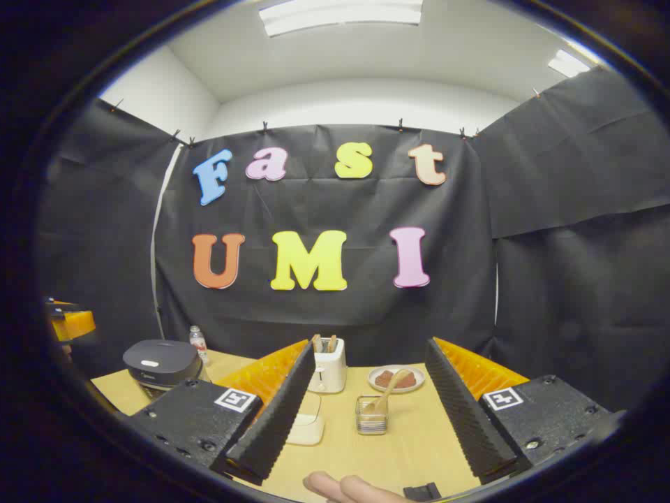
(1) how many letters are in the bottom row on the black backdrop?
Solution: there are three letters in the bottom row.
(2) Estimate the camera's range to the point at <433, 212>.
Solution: I'd estimate 98.8 centimetres.
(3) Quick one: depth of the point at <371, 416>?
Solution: The depth is 36.7 centimetres.
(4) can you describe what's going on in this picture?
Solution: a gripper with black and orange fingers is reaching toward a light wooden table with a white toaster, a plate of food, a small square glass container and a dark rounded box on it. black fabric hangs behind the table with big colourful letters stuck on it. part of someone's hand shows at the bottom.
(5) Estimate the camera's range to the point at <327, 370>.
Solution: Maybe 59.2 centimetres.
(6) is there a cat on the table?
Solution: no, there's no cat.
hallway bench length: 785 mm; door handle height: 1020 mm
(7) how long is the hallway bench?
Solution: the hallway bench is 785 mm long.
